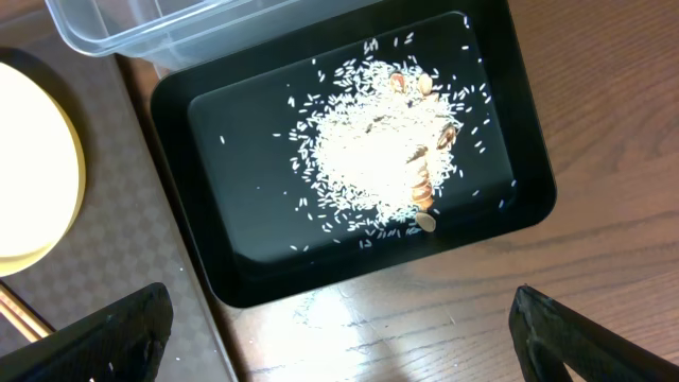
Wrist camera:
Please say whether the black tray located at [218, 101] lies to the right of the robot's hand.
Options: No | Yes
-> No
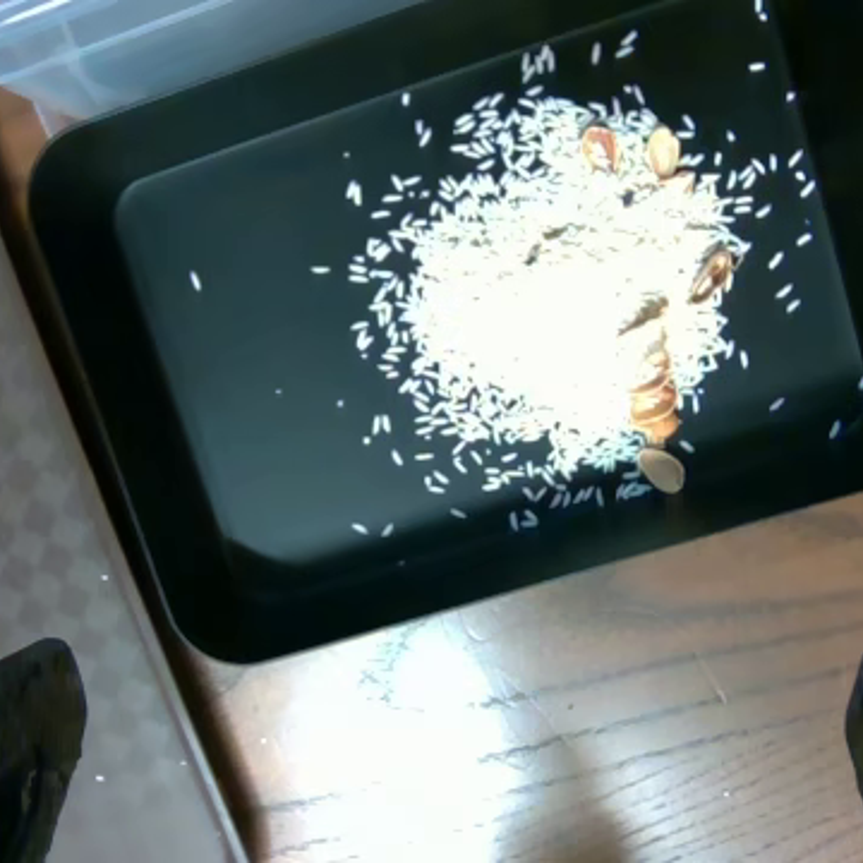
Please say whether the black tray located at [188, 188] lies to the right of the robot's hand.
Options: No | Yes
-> No
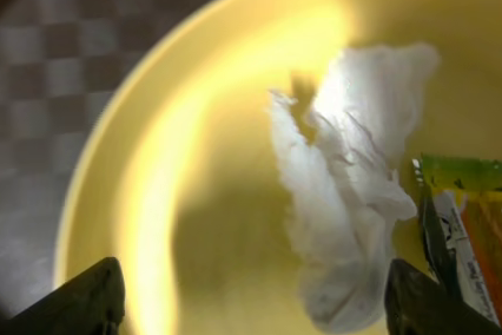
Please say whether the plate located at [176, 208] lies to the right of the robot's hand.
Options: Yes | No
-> No
